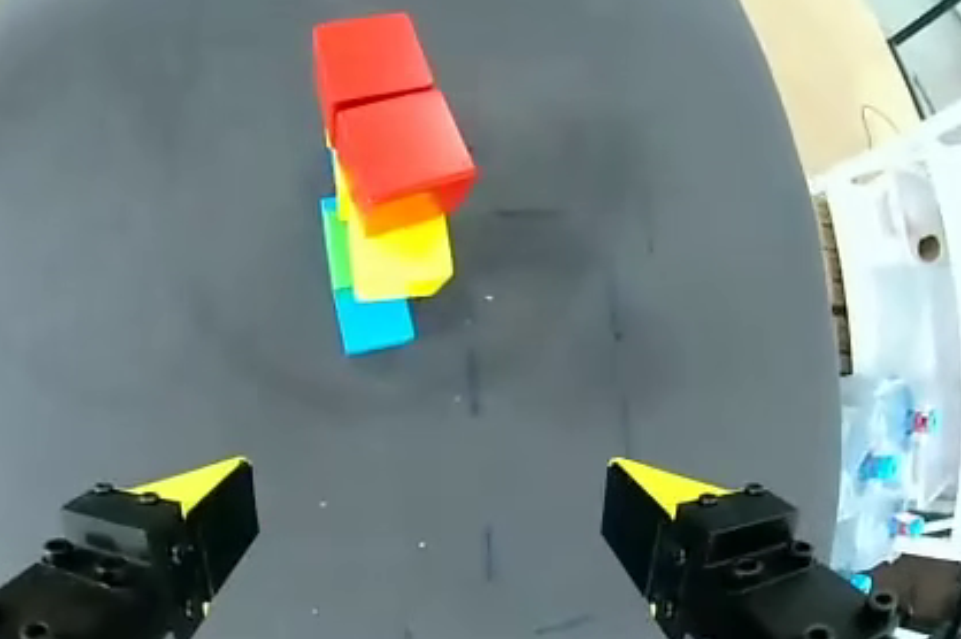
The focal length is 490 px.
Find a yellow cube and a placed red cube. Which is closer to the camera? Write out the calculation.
Yellow cube: at (403, 260), depth ≈ 14.8 cm
Placed red cube: at (368, 58), depth ≈ 12.6 cm
Depths: 12.6 < 14.8
Closer: placed red cube
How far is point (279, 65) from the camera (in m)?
0.246
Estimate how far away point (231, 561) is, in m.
0.085
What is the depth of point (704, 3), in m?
0.323
